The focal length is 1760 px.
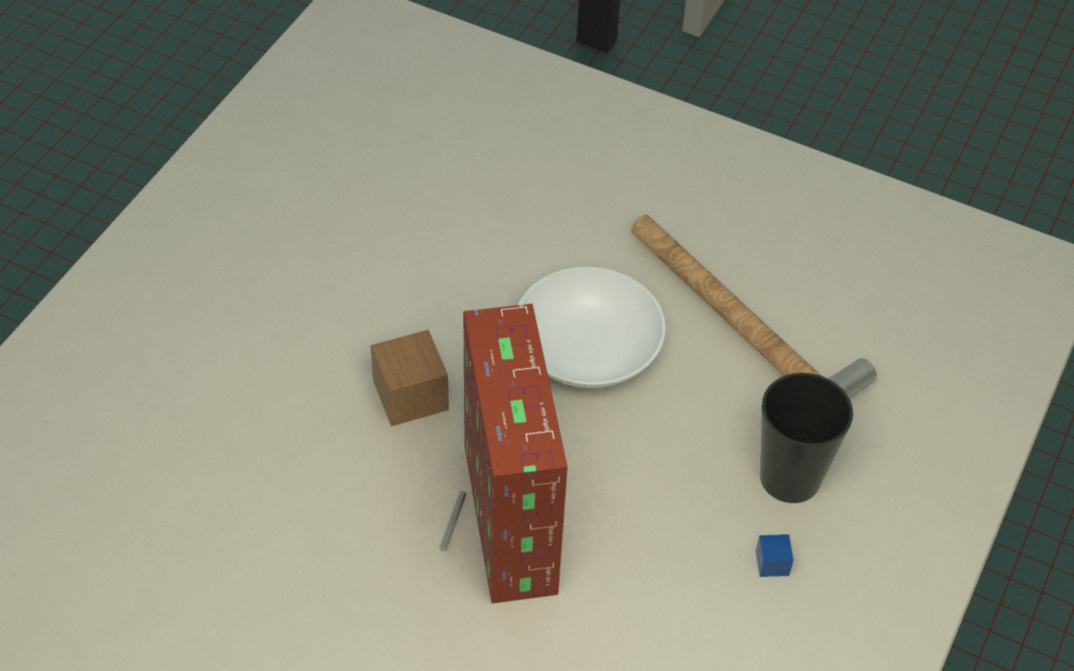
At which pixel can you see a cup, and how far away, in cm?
(804, 421), 161.9 cm

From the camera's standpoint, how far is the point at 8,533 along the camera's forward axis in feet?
5.179

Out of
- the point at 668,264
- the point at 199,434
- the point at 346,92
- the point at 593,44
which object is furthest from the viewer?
the point at 593,44

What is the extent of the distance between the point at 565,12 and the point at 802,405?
5.929ft

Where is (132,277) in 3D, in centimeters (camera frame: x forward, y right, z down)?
(176.9, -40.7, -5.9)

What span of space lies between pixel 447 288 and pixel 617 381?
8.70 inches

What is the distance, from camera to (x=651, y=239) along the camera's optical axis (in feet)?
5.879

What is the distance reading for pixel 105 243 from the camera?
179.6 cm

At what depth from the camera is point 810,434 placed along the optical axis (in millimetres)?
1625

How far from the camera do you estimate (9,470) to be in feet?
5.315

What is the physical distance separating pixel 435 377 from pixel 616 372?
0.608ft

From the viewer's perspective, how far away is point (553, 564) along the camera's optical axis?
4.955 feet

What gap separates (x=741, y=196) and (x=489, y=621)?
0.574 metres

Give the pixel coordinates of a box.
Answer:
[513,452]

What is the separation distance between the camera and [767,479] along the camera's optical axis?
161.1 centimetres

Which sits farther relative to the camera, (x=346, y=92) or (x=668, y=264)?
(x=346, y=92)

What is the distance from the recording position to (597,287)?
5.741ft

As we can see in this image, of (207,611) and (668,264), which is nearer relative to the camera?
(207,611)

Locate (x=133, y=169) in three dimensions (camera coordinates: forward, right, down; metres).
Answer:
(2.993, -0.686, -0.282)
